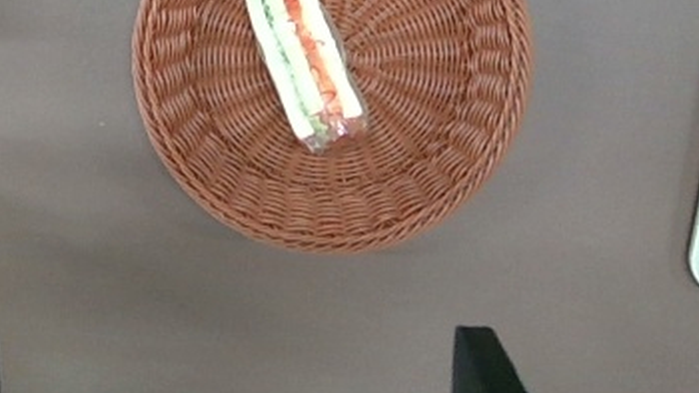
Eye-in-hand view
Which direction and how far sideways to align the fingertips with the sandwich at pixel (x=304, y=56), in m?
Right: 0.025 m
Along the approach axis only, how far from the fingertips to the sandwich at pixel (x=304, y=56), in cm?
Approx. 37.1 cm
